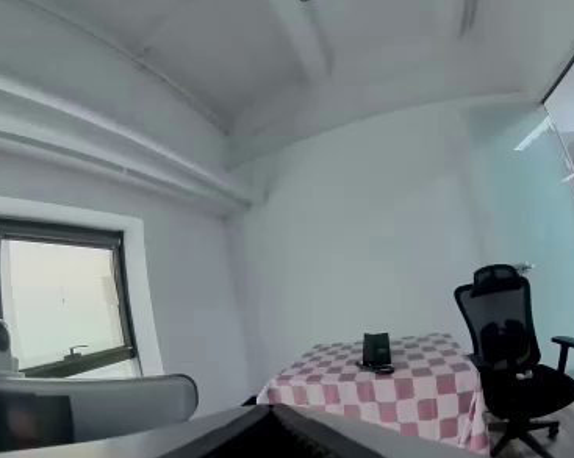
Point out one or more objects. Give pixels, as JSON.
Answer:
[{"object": "chair", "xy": [523, 355]}]

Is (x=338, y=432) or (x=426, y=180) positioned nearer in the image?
(x=338, y=432)

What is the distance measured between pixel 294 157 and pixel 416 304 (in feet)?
5.574

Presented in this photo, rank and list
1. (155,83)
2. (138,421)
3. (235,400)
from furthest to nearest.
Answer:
(155,83)
(235,400)
(138,421)

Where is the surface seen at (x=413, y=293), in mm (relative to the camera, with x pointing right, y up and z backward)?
(1003, -464, -1697)

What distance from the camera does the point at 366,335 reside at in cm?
100.7

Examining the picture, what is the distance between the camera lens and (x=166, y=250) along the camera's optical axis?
162.6 cm

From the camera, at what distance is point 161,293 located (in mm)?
1451

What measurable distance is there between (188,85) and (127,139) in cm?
157.8

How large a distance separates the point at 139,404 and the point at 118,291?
5.961ft

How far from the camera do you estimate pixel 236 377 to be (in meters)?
1.836

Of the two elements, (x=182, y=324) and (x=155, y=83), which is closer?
(x=182, y=324)

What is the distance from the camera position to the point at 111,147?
1120mm

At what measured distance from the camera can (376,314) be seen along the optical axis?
5.780ft

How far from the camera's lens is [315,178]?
2196mm

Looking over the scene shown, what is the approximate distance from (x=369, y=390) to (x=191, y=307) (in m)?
1.429

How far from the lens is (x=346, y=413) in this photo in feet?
2.310

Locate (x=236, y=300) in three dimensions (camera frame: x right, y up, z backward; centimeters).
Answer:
(-50.5, -71.3, -225.8)
